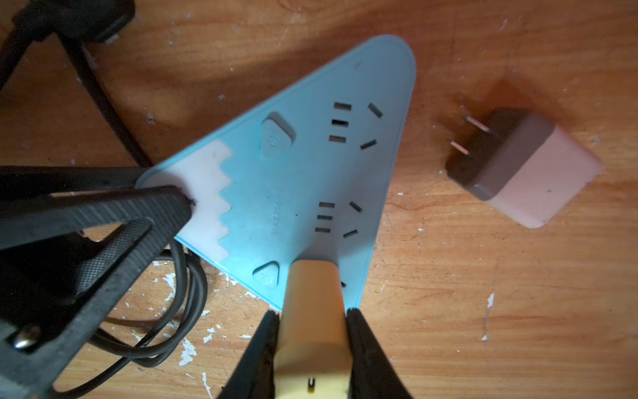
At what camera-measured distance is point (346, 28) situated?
0.373 ft

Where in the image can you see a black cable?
(186, 310)

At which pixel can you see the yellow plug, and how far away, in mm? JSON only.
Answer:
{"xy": [312, 287], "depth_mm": 94}

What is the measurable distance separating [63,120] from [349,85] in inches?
7.46

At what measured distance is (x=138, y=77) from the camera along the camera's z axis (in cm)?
13.3

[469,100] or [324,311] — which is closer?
[324,311]

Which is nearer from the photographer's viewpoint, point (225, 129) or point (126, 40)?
point (225, 129)

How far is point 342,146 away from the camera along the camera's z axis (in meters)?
0.095

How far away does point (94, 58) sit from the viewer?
0.132 m

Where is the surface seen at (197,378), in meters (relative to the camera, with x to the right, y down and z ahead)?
(-0.114, 0.172, 0.224)

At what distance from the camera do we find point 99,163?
6.11 inches

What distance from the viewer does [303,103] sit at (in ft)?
0.297

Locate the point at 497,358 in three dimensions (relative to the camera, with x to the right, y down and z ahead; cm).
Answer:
(14.6, 12.0, 17.5)

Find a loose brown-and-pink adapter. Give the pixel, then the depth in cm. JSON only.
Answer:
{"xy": [517, 165], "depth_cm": 10.3}

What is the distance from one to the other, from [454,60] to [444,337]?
181 mm

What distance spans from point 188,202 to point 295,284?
0.060m

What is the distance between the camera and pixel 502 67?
0.369 feet

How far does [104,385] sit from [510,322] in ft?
1.316

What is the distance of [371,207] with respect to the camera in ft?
0.341

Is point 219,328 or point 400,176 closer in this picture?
point 400,176
